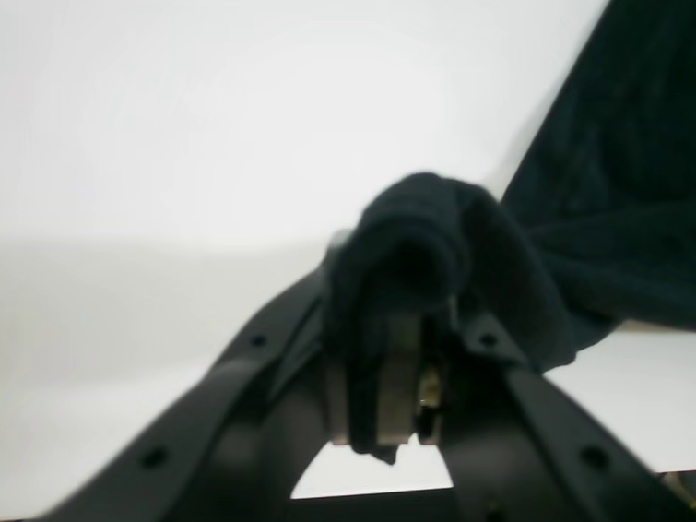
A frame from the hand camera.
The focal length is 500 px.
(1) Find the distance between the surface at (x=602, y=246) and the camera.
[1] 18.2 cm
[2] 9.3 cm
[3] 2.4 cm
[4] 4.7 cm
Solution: 1
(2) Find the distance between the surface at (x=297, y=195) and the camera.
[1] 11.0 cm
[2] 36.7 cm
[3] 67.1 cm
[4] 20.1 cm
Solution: 4
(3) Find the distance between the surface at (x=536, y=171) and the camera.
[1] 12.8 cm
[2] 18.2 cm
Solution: 2
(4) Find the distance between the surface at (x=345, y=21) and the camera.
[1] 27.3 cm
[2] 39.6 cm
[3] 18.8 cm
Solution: 3
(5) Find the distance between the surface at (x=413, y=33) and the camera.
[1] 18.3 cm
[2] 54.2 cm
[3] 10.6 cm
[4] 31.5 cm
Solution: 1
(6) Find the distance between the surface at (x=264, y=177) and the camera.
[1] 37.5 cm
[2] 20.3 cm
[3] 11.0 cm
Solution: 2
